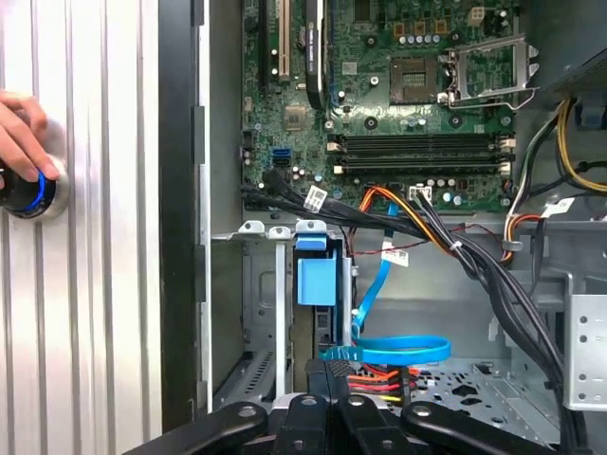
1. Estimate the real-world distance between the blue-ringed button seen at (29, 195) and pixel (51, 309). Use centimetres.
Taking depth into account, the blue-ringed button seen at (29, 195) and pixel (51, 309) are 12.6 centimetres apart.
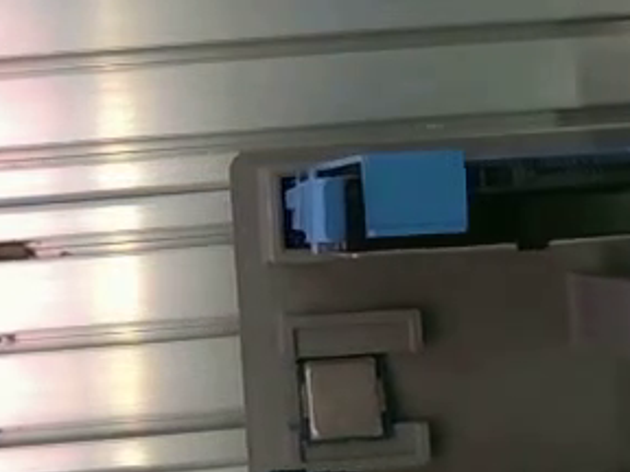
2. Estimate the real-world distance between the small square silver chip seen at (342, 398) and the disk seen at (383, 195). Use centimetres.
Taking depth into account, the small square silver chip seen at (342, 398) and the disk seen at (383, 195) are 16.4 centimetres apart.
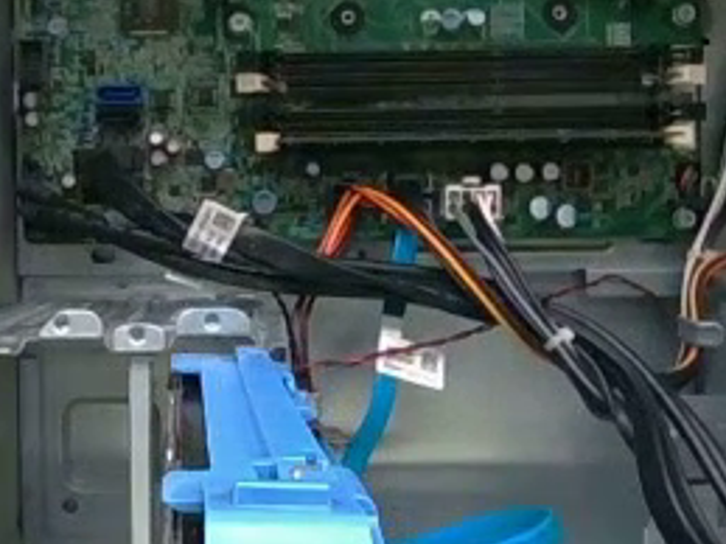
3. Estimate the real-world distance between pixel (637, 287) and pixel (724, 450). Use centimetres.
Taking depth into account, pixel (637, 287) and pixel (724, 450) are 8.7 centimetres apart.
